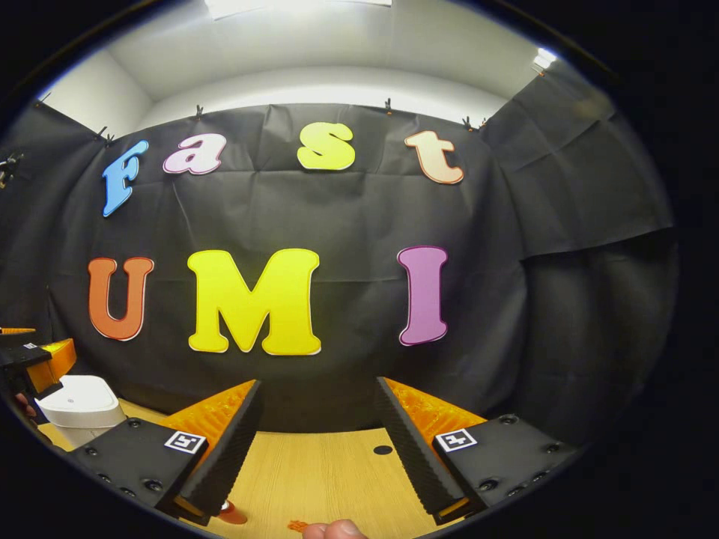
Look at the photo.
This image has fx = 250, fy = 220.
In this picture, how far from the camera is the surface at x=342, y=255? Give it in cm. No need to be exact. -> 60 cm
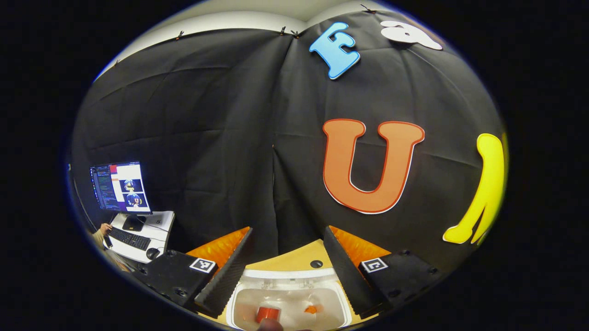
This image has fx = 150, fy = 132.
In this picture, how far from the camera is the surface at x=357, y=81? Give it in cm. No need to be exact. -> 35 cm
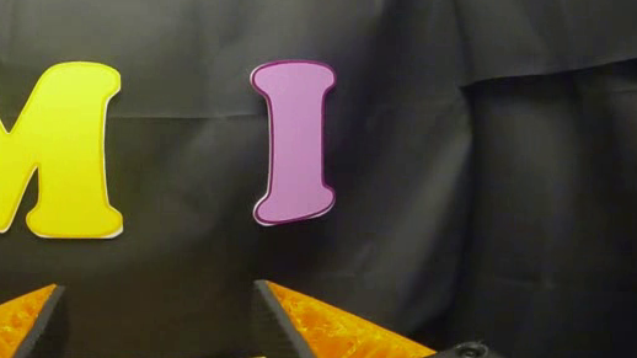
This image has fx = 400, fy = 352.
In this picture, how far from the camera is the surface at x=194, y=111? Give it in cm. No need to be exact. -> 55 cm
